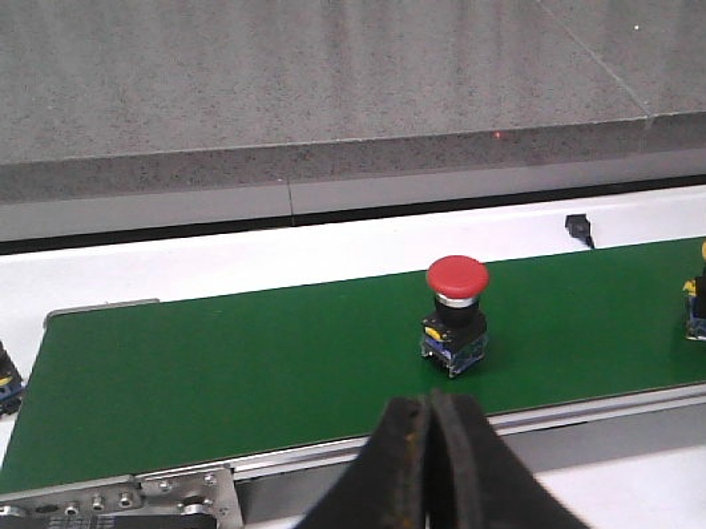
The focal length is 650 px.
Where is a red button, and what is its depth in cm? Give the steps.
Position in the image: (459, 278)
Edges: (427, 277), (488, 277)
Size in the image = 488 - 427 = 61 px
Real size ≈ 3.6 cm
Depth = focal length · real size / size in the image = 650 · 3.6 / 61 = 38.4 cm
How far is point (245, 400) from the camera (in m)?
0.413
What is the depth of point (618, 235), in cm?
66.7
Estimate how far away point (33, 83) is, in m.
0.697
